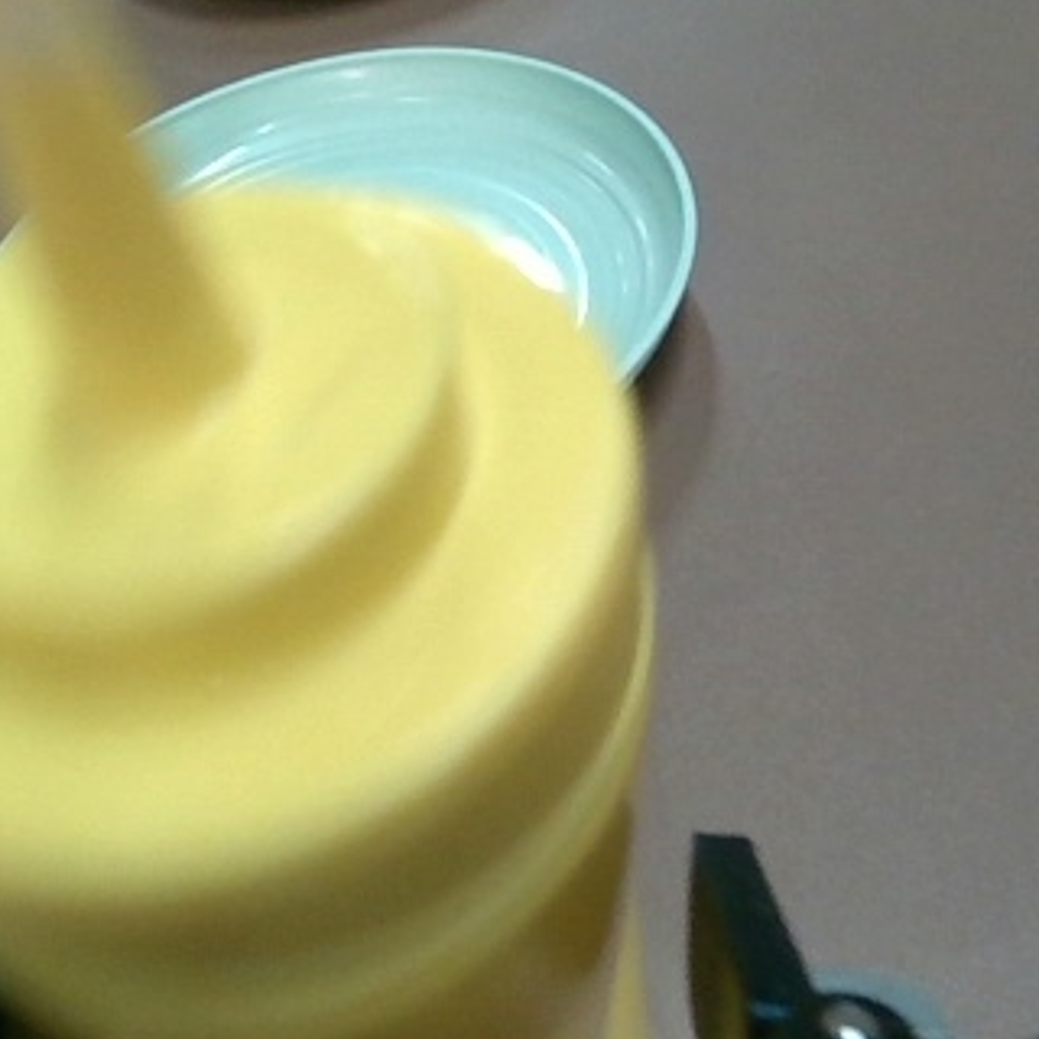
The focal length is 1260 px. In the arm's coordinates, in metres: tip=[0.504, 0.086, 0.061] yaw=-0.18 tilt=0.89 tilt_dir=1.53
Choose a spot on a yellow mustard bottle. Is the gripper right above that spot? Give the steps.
Yellow mustard bottle: pixel (206, 599)
Spot straight below the gripper: (415, 884)
Error right in the picture ~ 0.008 m (measured in the arm's xy plane; from this camera angle, the point appears left of the landing spot)
Error up in the picture ~ -0.022 m (measured in the arm's xy plane; from this camera angle, the point appears above the landing spot)
Picture right, in the arm's axes = (cos(yaw), sin(yaw)) = (cos(-0.18), sin(-0.18)) = (0.984, -0.179)
Picture up, in the arm's axes = (-sin(yaw), cos(yaw)) = (0.179, 0.984)
Move = error right * picture right + error up * picture up = 0.008 * (0.984, -0.179) + (-0.022) * (0.179, 0.984) = (0.004, -0.023) m
Target = tip + move = (0.504, 0.086) + (0.004, -0.023) = (0.508, 0.063) m
Distance to move = sqrt(0.004**2 + (-0.023)**2) = 0.023 m
Lined up (within 0.02 m)? 0.023 >= 0.02, so no
